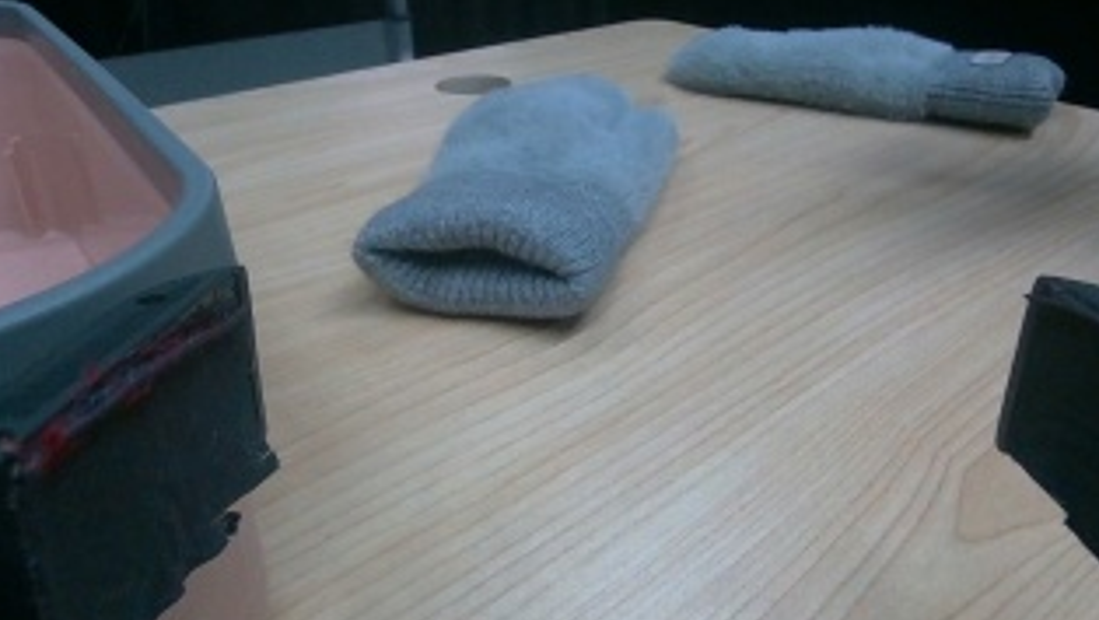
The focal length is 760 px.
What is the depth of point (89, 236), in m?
0.278
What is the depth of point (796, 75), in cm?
44.4
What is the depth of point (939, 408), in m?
0.209
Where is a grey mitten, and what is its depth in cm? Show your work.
Position in the image: (883, 71)
Edges: (683, 47), (1058, 94)
Span in pixels = √((1058 - 683)² + (94 - 47)²) = 378 px
Real span ≈ 20.8 cm
Distance from the camera = focal length × real span / span in pixels = 760 × 20.8 / 378 = 41.8 cm
